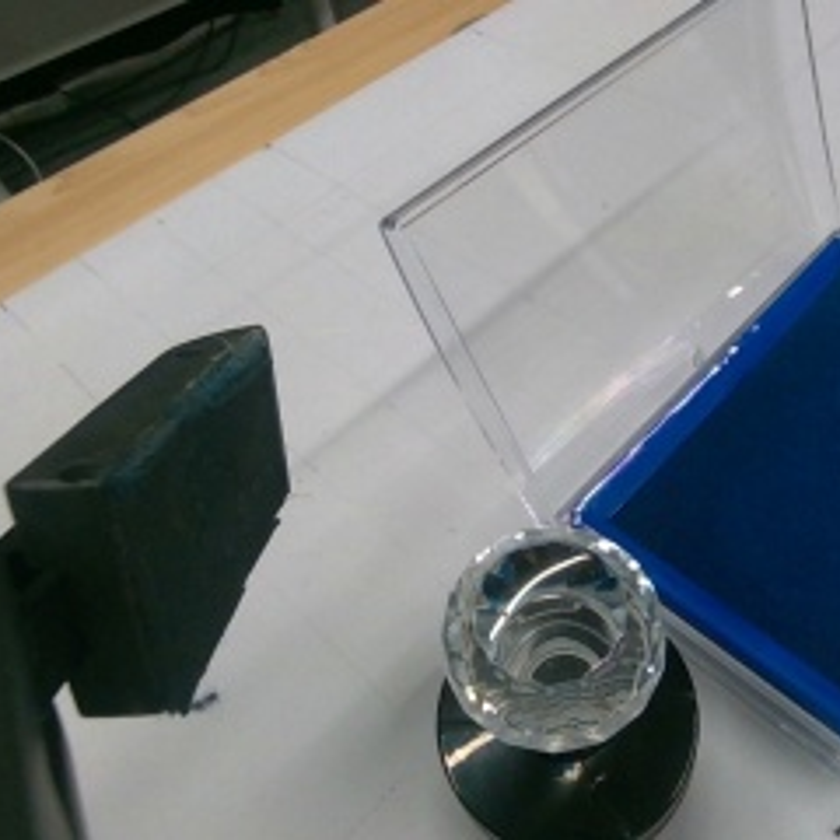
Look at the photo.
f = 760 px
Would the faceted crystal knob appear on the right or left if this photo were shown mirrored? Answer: left
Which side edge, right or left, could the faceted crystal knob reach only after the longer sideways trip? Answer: left
